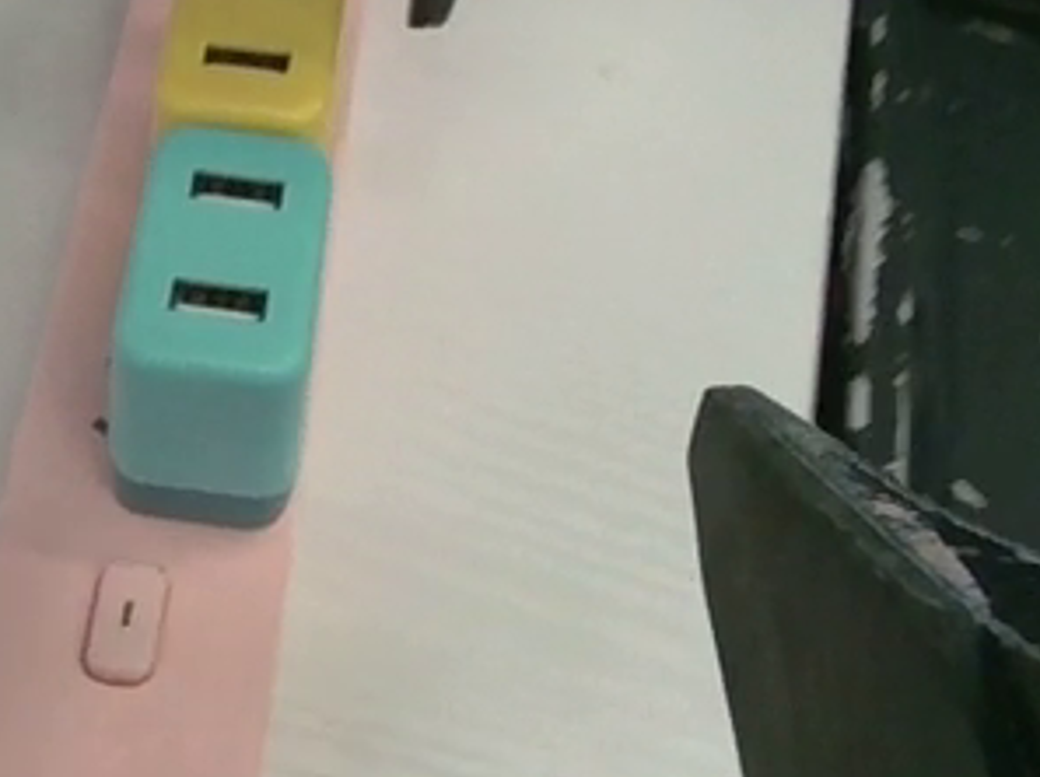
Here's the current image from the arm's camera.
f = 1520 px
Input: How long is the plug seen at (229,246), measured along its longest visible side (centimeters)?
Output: Somewhere around 5.6 cm.
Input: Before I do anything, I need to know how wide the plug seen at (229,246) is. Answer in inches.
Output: Somewhere near 1.0 in.
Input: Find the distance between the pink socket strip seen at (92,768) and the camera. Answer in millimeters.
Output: That's 203 mm.
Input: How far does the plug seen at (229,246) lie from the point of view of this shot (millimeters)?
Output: That's 199 mm.
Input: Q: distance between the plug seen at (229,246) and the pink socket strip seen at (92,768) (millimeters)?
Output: roughly 73 mm
